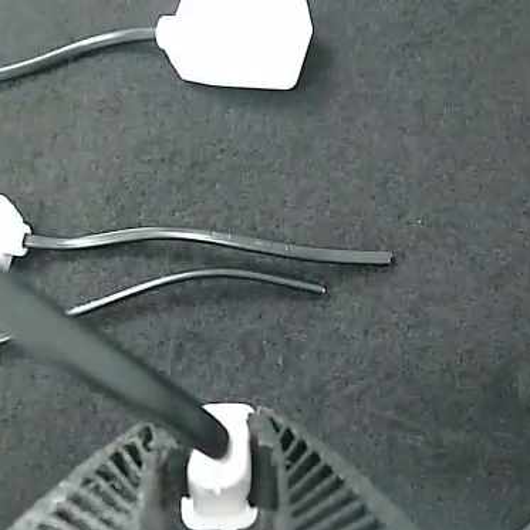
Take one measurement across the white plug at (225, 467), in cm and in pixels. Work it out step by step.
True size ≈ 1.2 cm
Edges: (186, 467), (250, 467)
Apparent size = 250 − 186 = 64 px
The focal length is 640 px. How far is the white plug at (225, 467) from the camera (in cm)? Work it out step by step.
Distance from the camera = focal length × true size ÷ apparent size = 640 × 1.2 ÷ 64 = 12.0 cm
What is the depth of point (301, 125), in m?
0.231
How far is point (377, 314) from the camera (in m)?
0.206
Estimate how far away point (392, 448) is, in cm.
19.4
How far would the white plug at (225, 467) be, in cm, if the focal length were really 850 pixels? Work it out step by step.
Distance from the camera = focal length × true size ÷ apparent size = 850 × 1.2 ÷ 64 = 15.9 cm
